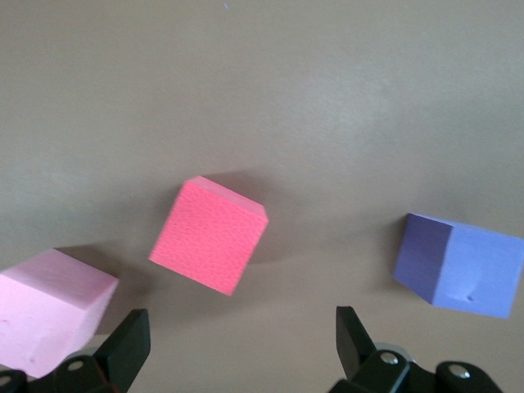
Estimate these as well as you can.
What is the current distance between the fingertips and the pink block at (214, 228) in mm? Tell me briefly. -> I'd put it at 65 millimetres.
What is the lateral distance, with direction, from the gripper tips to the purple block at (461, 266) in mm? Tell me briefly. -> My estimate is 154 millimetres right.
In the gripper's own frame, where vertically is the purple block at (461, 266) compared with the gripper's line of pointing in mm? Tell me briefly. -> Looks like 3 millimetres up.
